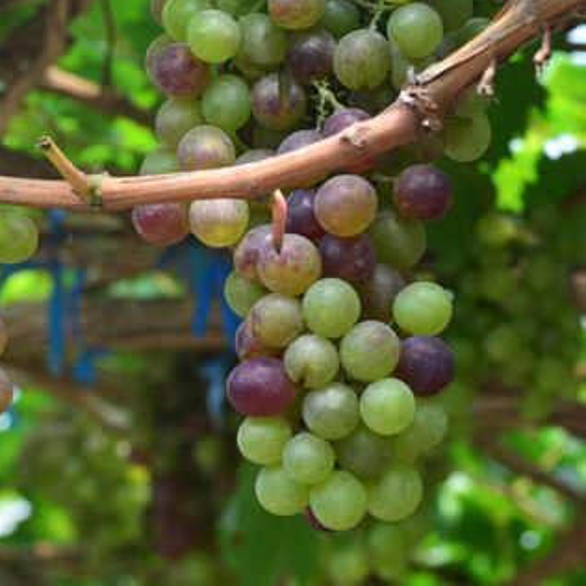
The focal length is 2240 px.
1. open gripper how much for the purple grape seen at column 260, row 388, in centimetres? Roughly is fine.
around 2 centimeters
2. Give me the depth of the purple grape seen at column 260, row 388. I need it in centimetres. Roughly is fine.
around 63 centimeters
